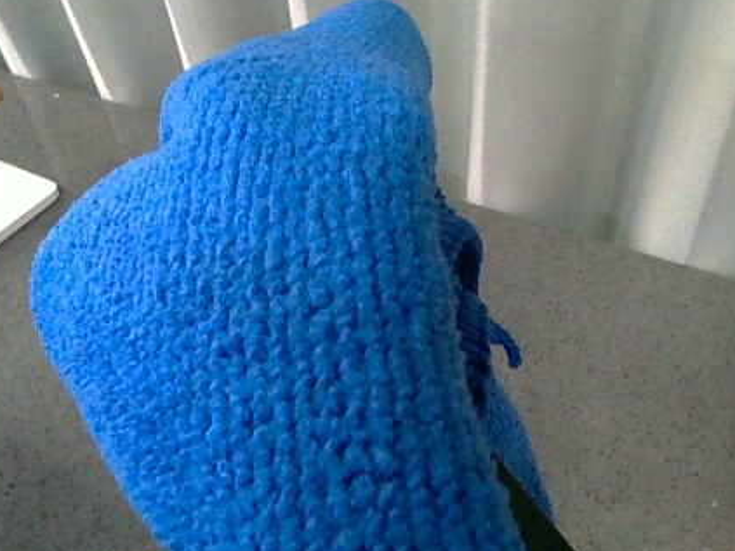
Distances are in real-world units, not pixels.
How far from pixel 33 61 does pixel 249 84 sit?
0.869 m

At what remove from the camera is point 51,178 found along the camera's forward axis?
68.3 centimetres

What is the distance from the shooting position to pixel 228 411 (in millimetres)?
64

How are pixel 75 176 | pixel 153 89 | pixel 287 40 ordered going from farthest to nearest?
pixel 153 89 → pixel 75 176 → pixel 287 40

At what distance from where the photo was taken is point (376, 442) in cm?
6.3

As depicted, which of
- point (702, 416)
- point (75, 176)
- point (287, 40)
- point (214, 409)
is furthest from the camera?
point (75, 176)

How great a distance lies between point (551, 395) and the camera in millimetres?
452

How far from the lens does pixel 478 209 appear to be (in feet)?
1.946

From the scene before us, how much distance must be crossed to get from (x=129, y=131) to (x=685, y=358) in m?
0.578

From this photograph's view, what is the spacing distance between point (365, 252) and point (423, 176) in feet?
0.046

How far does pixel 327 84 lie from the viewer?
0.272ft

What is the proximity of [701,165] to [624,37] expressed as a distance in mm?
100

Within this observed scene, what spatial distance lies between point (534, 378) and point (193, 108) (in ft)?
1.361

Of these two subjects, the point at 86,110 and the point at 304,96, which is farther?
the point at 86,110

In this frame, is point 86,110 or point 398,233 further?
point 86,110

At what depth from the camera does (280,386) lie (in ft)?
0.210

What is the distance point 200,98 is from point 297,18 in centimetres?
50.8

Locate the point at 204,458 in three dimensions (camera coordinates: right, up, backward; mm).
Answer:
(-15, -17, -63)

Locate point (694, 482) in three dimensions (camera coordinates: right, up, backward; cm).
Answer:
(18.7, -11.8, -40.2)

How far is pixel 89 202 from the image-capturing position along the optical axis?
0.078 metres

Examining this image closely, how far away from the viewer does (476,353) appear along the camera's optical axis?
0.103 m

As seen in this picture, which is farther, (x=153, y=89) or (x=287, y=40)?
(x=153, y=89)

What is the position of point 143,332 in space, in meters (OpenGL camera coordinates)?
(-0.022, -0.006, -0.067)
